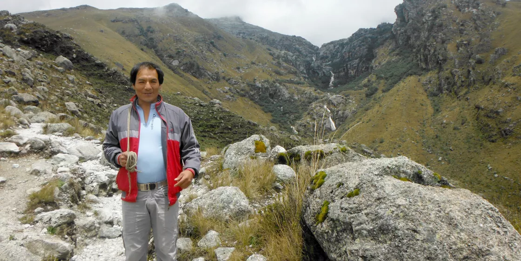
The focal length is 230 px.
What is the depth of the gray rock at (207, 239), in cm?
320.3
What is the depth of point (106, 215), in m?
3.93
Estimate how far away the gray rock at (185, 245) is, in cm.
315.8
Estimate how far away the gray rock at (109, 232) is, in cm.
362.1
